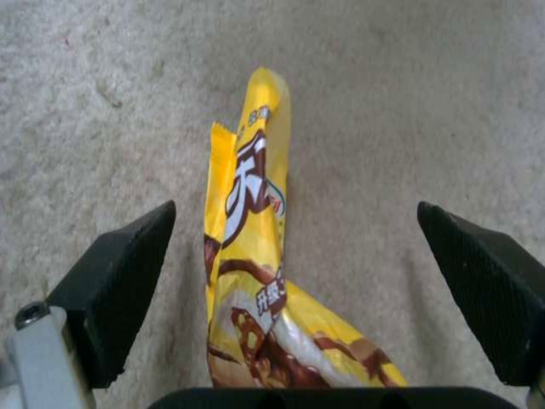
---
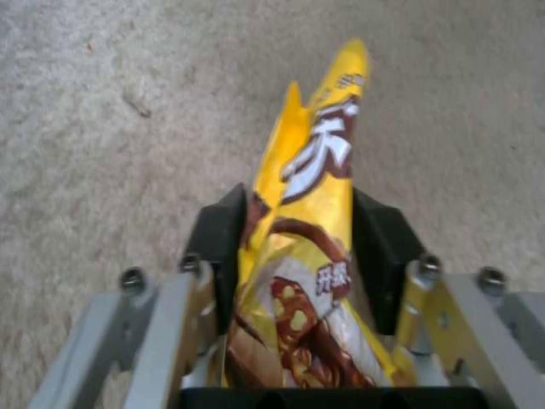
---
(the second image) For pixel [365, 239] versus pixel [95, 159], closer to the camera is pixel [365, 239].
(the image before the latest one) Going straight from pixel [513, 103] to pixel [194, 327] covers 0.215 metres.
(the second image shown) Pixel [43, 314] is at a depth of 0.111 metres.
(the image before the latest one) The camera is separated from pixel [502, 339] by 0.078 metres.
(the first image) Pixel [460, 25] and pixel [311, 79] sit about 0.114 metres from each other.
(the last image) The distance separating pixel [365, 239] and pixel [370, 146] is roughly 0.055 metres.
